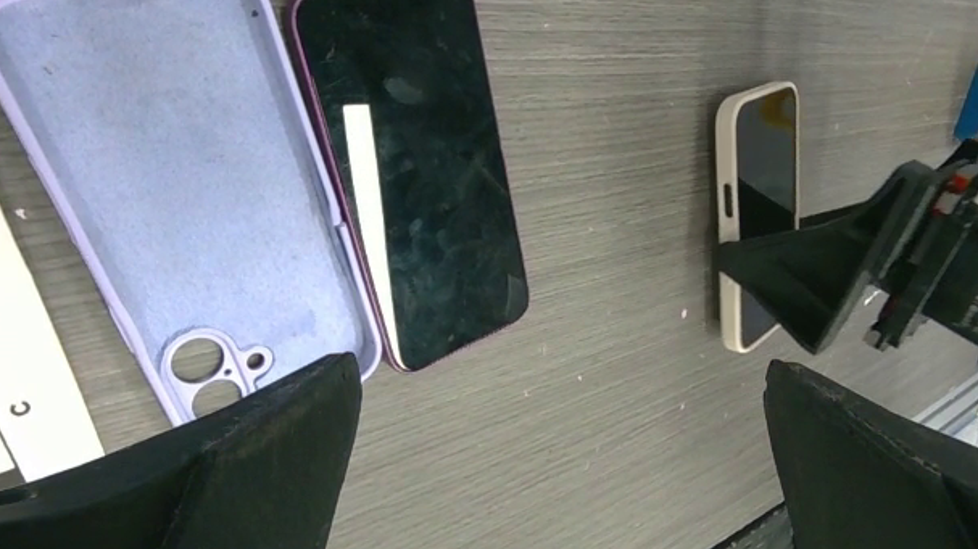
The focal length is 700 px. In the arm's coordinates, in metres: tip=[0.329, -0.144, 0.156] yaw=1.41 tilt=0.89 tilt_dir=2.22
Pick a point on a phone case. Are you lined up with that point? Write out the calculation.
Phone case: pixel (132, 58)
Where the gripper would land, going straight down: (315, 254)
Error right in the image: about -0.049 m
Error up in the image: about 0.066 m
Image right, in the arm's axes = (cos(yaw), sin(yaw)) = (cos(1.41), sin(1.41)) = (0.160, 0.987)
Image up, in the arm's axes = (-sin(yaw), cos(yaw)) = (-0.987, 0.160)
Move = error right * image right + error up * image up = -0.049 * (0.160, 0.987) + 0.066 * (-0.987, 0.160) = (-0.073, -0.038) m
Goal = tip + move = (0.329, -0.144) + (-0.073, -0.038) = (0.256, -0.182) m
Distance to move = sqrt((-0.073)^2 + (-0.038)^2) = 0.082 m
Lined up (within 0.02 m)? 0.082 >= 0.02, so no
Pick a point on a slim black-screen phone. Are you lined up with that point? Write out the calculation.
Slim black-screen phone: pixel (384, 31)
Where the gripper would land, going straight down: (315, 254)
Error right in the image: about 0.029 m
Error up in the image: about 0.077 m
Image right, in the arm's axes = (cos(yaw), sin(yaw)) = (cos(1.41), sin(1.41)) = (0.160, 0.987)
Image up, in the arm's axes = (-sin(yaw), cos(yaw)) = (-0.987, 0.160)
Move = error right * image right + error up * image up = 0.029 * (0.160, 0.987) + 0.077 * (-0.987, 0.160) = (-0.071, 0.041) m
Goal = tip + move = (0.329, -0.144) + (-0.071, 0.041) = (0.258, -0.103) m
Distance to move = sqrt((-0.071)^2 + 0.041^2) = 0.082 m
Lined up (within 0.02 m)? 0.082 >= 0.02, so no
